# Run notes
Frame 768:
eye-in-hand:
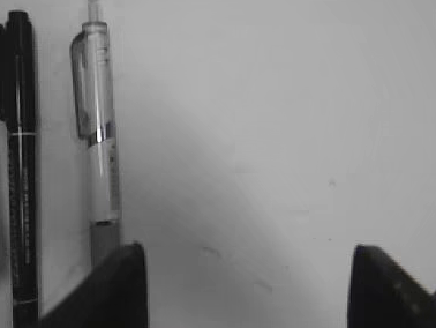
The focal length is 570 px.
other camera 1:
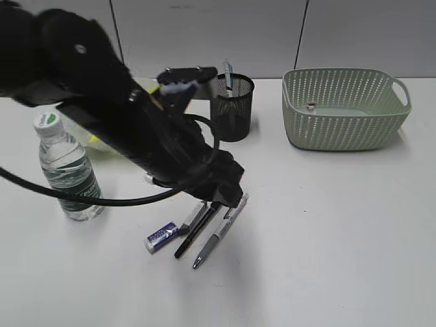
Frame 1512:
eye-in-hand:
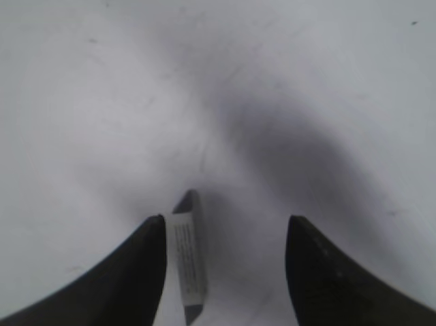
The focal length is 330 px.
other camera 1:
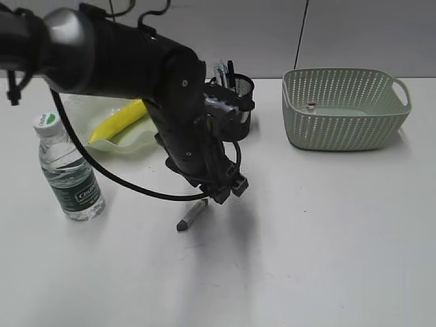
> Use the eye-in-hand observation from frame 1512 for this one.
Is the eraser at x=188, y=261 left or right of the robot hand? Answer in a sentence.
To center on the eraser at x=188, y=261, the arm must translate left.
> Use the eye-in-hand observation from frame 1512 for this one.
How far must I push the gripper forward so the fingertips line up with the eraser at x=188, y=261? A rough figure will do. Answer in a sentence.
For the fingertips to be even with the eraser at x=188, y=261, the arm must advance 4 cm.
